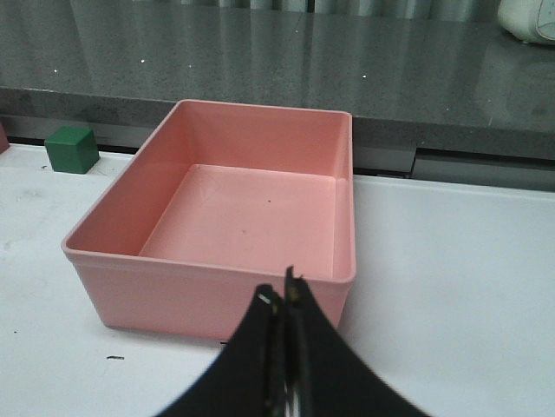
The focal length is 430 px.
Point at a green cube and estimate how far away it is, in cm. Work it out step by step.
Location: (72, 149)
Edges: (65, 126), (78, 173)
Size in the image = √((78 - 65)² + (173 - 126)²) = 49 px
Physical size ≈ 7.4 cm
Depth = focal length · physical size / size in the image = 430 · 7.4 / 49 = 64.9 cm
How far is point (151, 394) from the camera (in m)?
0.353
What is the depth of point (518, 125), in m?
0.578
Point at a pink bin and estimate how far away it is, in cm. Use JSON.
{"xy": [236, 193], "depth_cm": 58.7}
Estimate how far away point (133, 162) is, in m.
0.459
